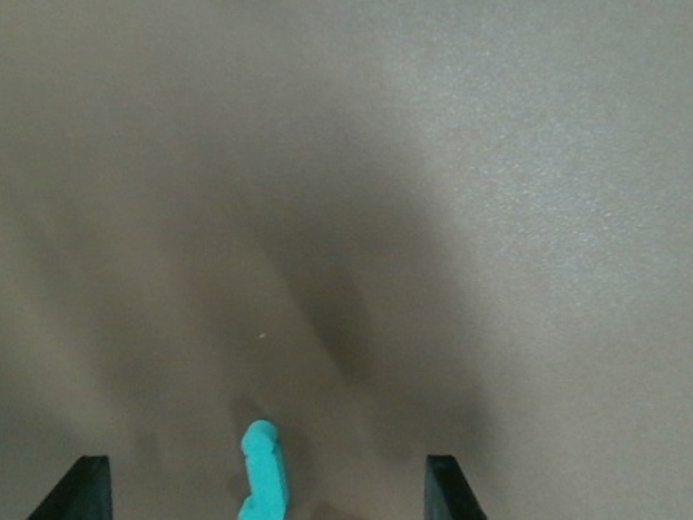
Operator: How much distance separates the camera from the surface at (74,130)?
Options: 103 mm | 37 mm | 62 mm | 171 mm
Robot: 171 mm
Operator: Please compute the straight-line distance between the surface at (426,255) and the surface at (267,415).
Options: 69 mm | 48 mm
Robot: 69 mm
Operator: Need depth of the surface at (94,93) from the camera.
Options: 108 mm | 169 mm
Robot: 169 mm
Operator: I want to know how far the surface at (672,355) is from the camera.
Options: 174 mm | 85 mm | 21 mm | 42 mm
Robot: 174 mm
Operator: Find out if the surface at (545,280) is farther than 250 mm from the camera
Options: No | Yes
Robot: No
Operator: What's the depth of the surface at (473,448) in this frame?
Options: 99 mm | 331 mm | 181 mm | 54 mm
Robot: 181 mm
